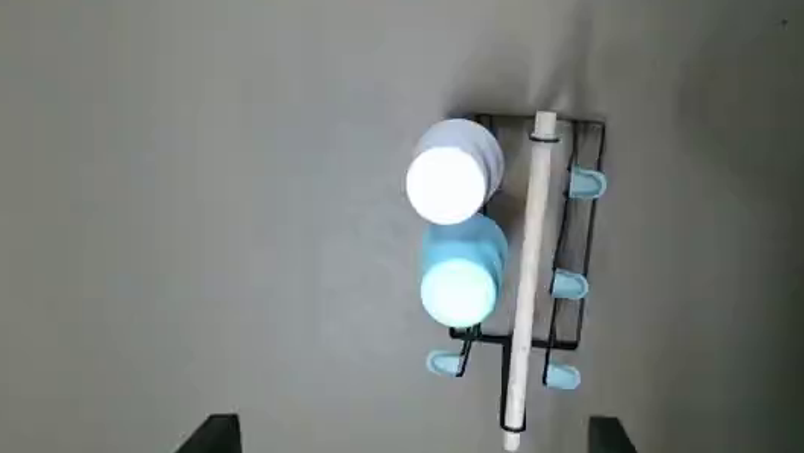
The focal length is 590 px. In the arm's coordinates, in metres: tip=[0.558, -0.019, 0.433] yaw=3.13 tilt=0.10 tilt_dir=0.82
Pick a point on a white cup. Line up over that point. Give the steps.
White cup: pixel (453, 180)
Where the gripper would land: (472, 217)
Gap right in the picture ≈ -0.010 m
Gap up in the picture ≈ 0.036 m
Picture right, in the arm's axes = (cos(yaw), sin(yaw)) = (cos(3.13), sin(3.13)) = (-1.000, 0.012)
Picture up, in the arm's axes = (-sin(yaw), cos(yaw)) = (-0.012, -1.000)
Move = gap right × picture right + gap up × picture up = -0.010 × (-1.000, 0.012) + 0.036 × (-0.012, -1.000) = (0.010, -0.036) m
Goal = tip + move = (0.558, -0.019) + (0.010, -0.036) = (0.568, -0.055) m
Distance to move = √(0.010² + (-0.036)²) = 0.037 m
Lined up to begin with (within 0.02 m)? 0.037 ≥ 0.02, so no
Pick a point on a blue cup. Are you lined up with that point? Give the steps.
Blue cup: pixel (459, 283)
Where the gripper would land: (472, 217)
Gap right in the picture ≈ -0.007 m
Gap up in the picture ≈ -0.039 m
Picture right, in the arm's axes = (cos(yaw), sin(yaw)) = (cos(3.13), sin(3.13)) = (-1.000, 0.012)
Picture up, in the arm's axes = (-sin(yaw), cos(yaw)) = (-0.012, -1.000)
Move = gap right × picture right + gap up × picture up = -0.007 × (-1.000, 0.012) + (-0.039) × (-0.012, -1.000) = (0.007, 0.039) m
Goal = tip + move = (0.558, -0.019) + (0.007, 0.039) = (0.565, 0.020) m
Distance to move = √(0.007² + 0.039²) = 0.040 m
Lined up (within 0.02 m)? 0.040 ≥ 0.02, so no
